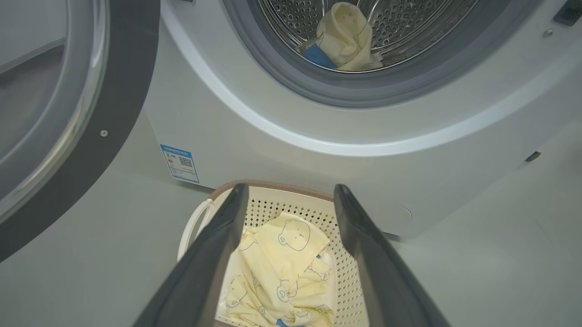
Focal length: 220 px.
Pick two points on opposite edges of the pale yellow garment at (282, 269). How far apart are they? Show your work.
Actual size ≈ 17.4 cm
Edge pixels: (242, 269), (330, 270)
Size in the image = √((330 - 242)² + (270 - 269)²) = 88 px
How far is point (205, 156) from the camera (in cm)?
42.4
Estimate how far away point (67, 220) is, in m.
0.44
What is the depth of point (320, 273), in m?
0.44
